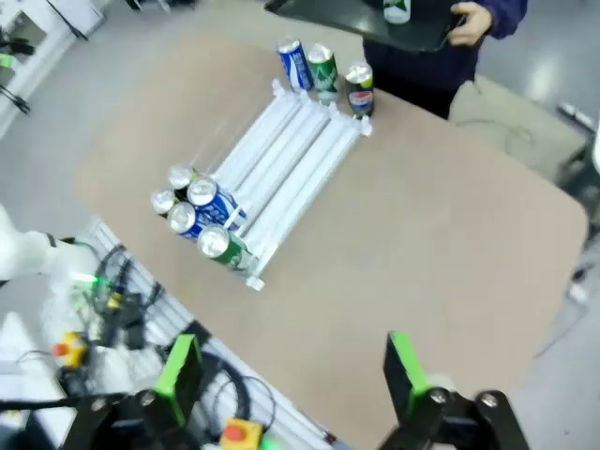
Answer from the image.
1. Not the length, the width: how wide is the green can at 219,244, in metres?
0.046
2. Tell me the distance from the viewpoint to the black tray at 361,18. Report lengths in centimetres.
57.4
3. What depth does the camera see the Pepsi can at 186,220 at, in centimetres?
51.4
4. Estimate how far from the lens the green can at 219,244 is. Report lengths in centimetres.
48.7
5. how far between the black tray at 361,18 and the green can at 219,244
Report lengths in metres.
0.509
